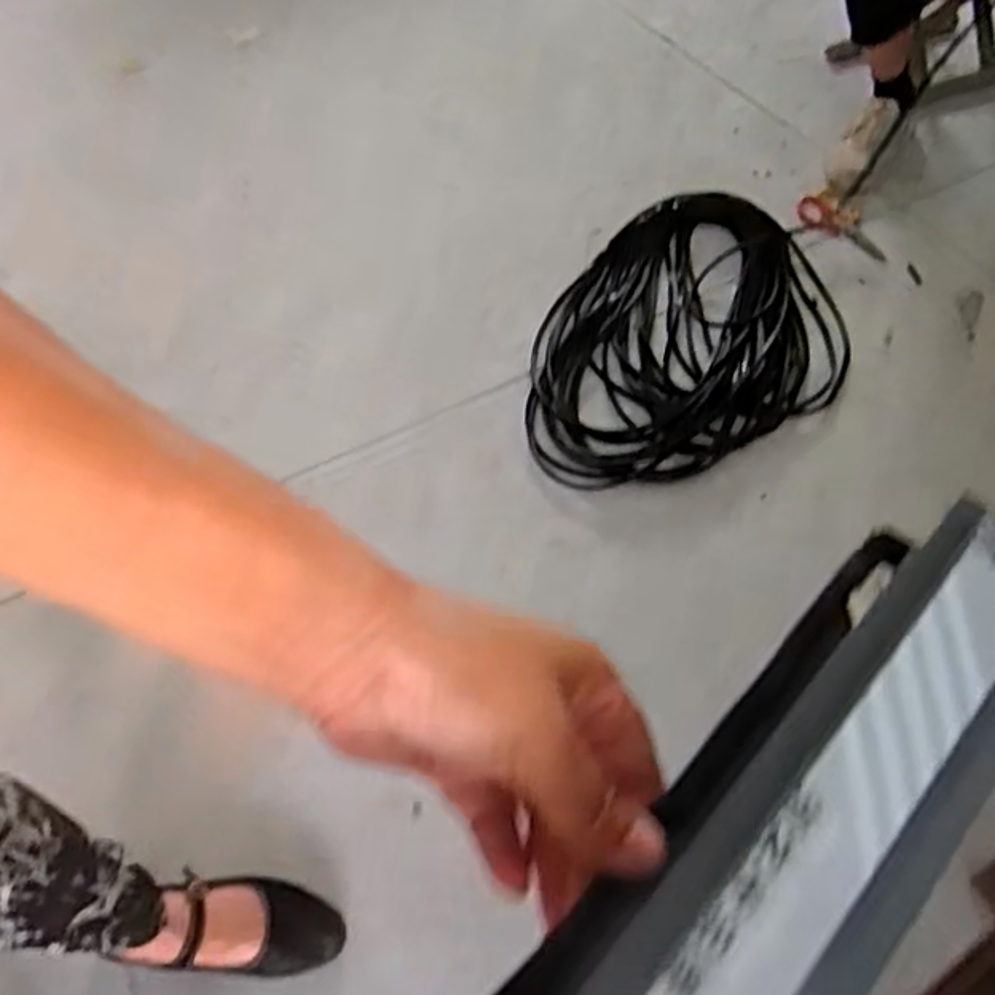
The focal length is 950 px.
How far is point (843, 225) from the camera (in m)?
1.60
